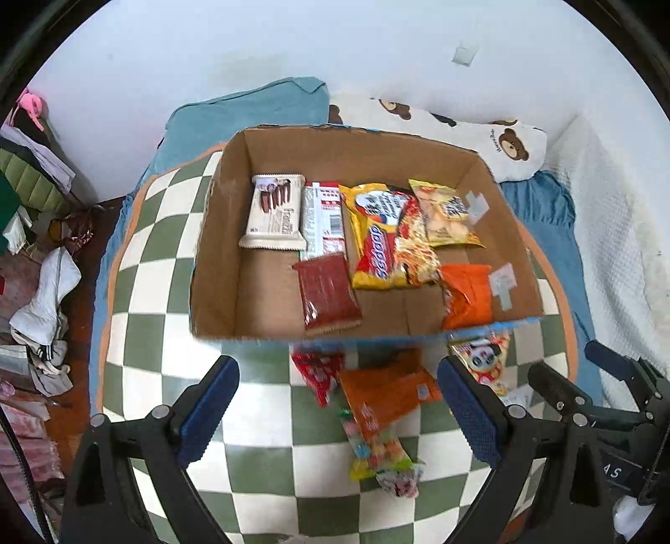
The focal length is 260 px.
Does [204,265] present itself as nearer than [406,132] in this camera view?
Yes

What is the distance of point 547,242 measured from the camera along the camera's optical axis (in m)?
0.782

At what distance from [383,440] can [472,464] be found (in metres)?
0.153

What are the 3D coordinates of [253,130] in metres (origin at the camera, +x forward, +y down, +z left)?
(0.257, -0.184, 0.102)

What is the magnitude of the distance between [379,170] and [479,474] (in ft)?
1.516

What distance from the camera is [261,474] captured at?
229 mm

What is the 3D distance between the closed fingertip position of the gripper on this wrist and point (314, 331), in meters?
0.148

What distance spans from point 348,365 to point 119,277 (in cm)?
37.9

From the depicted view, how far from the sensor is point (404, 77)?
76.1 centimetres

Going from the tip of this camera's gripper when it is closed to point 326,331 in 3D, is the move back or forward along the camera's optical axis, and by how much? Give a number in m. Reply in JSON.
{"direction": "forward", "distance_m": 0.147}

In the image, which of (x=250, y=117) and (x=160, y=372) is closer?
(x=160, y=372)

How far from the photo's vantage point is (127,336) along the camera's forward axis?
256 mm

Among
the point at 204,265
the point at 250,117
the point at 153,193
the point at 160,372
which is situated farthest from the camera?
the point at 250,117

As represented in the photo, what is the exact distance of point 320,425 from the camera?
255mm

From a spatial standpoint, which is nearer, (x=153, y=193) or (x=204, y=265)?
(x=204, y=265)

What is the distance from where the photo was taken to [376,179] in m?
0.351

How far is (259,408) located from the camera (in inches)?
9.88

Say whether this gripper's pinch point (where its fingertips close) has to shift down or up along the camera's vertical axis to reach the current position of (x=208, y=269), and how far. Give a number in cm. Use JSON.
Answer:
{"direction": "up", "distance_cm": 4.7}

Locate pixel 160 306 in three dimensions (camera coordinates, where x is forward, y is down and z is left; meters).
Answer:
(0.267, 0.030, 0.223)

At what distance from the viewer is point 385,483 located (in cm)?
23.7

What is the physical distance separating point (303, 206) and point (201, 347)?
0.219 m

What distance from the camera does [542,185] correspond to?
86.9cm

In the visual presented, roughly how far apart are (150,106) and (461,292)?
4.614ft

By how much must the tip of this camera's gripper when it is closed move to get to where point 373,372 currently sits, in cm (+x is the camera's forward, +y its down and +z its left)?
(13.8, 6.3, -4.0)

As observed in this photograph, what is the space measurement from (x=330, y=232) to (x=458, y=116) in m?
1.058

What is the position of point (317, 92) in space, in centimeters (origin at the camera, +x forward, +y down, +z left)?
(79.6, -74.4, 8.0)

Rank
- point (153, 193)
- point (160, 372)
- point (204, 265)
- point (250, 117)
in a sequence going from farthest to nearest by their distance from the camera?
point (250, 117) → point (153, 193) → point (160, 372) → point (204, 265)
